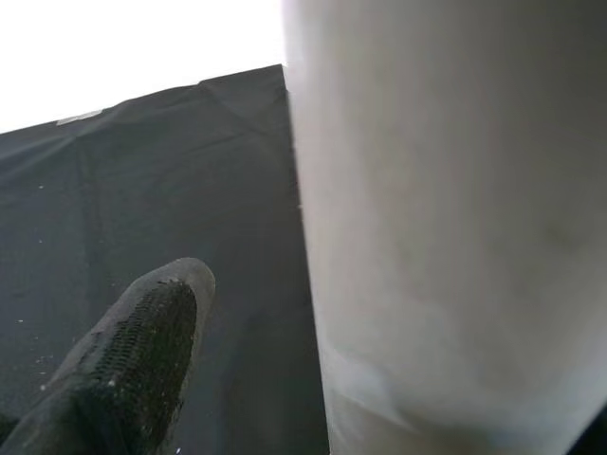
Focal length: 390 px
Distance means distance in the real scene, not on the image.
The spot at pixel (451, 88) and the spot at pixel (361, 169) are 2 cm apart.
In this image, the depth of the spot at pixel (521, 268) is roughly 6 cm.
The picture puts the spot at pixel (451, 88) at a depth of 6 cm.
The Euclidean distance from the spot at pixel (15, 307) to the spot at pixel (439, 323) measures 34 cm.
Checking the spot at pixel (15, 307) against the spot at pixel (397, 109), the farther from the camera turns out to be the spot at pixel (15, 307).
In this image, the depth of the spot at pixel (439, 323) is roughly 7 cm.
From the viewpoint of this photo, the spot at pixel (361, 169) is 8 cm away.
